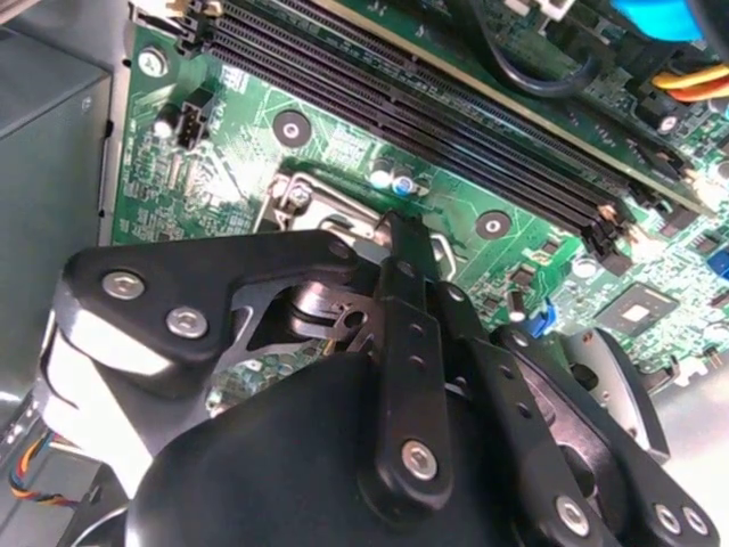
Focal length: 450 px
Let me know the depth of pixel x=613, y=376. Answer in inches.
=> About 5.4 in from the camera.
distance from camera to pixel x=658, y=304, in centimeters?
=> 17.2 cm.
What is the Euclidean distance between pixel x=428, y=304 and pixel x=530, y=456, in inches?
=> Approximately 2.1 in.
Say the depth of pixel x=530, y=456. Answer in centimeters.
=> The depth is 7.4 cm.
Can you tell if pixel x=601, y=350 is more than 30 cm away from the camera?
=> No.
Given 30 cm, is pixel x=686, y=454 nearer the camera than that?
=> Yes.
